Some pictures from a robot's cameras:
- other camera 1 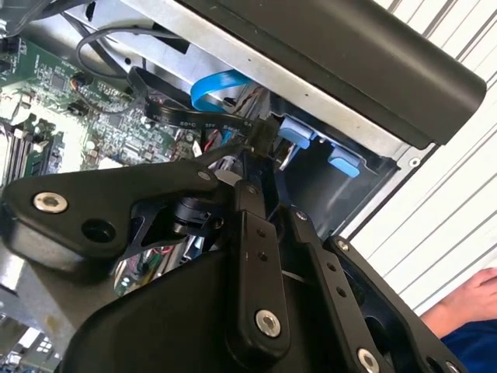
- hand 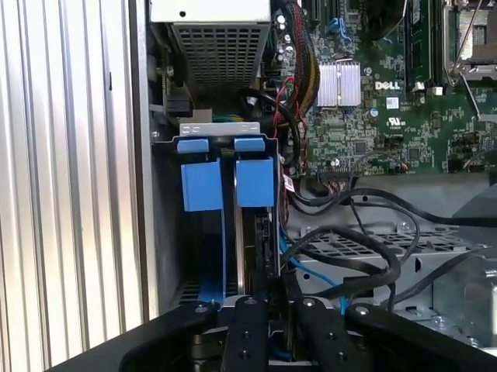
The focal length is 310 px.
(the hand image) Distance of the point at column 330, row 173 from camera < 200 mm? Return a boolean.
False
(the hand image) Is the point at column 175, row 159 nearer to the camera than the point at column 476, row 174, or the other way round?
The point at column 175, row 159.
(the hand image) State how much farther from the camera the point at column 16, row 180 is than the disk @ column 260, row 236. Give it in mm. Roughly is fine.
129 mm.
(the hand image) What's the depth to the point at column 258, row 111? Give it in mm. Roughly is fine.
267 mm.
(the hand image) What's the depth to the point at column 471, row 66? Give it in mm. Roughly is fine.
318 mm.
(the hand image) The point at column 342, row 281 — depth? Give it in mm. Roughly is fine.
234 mm.
